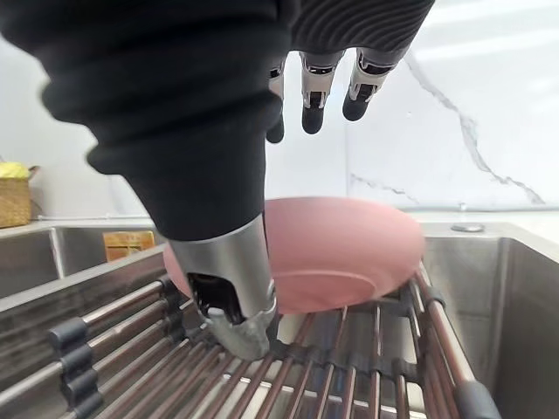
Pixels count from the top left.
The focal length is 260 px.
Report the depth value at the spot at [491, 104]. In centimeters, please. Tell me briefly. About 37.0 centimeters from the camera.
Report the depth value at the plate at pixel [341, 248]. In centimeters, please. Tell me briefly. About 11.2 centimeters from the camera.
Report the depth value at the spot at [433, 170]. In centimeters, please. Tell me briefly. About 39.6 centimeters from the camera.
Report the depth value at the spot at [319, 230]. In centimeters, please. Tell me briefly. About 11.8 centimeters from the camera.
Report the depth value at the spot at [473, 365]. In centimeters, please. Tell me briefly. About 26.6 centimeters from the camera.
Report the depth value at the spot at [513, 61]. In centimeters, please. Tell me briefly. About 35.8 centimeters from the camera.
